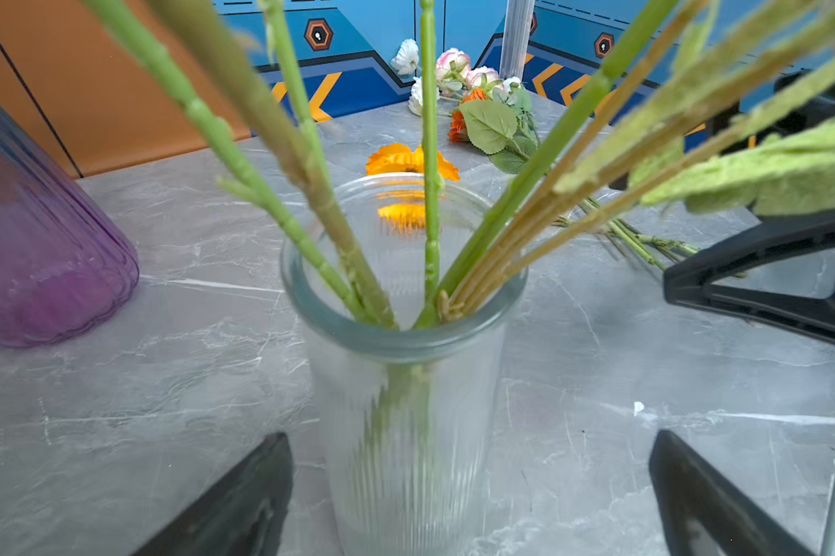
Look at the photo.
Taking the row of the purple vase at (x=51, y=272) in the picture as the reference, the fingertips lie below it.
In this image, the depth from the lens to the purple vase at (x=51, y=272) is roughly 0.267 m.
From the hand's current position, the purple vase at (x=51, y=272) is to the left.
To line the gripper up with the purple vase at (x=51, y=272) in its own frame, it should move 0.305 m to the left and 0.051 m down.
